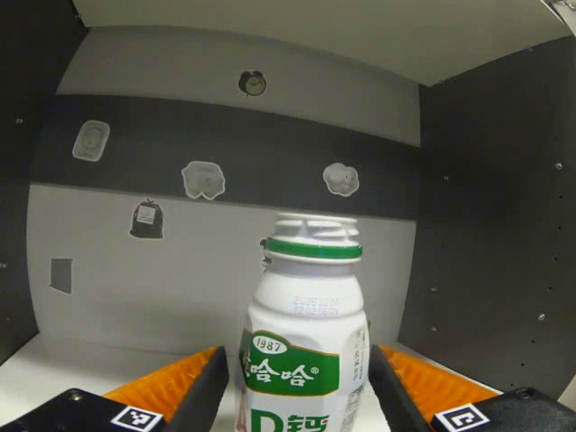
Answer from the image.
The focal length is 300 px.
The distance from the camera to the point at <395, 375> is 10.7 centimetres.
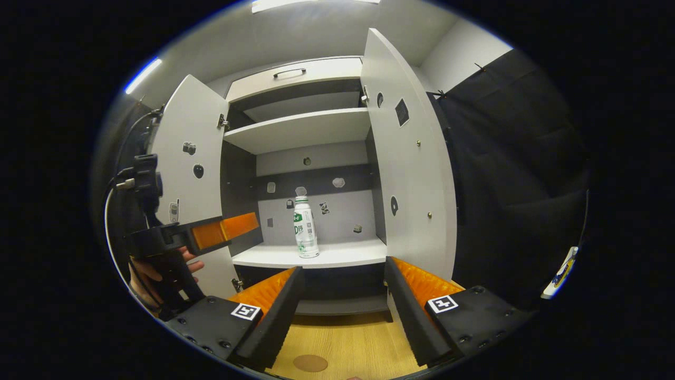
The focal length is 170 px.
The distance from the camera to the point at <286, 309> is 8.4 centimetres.
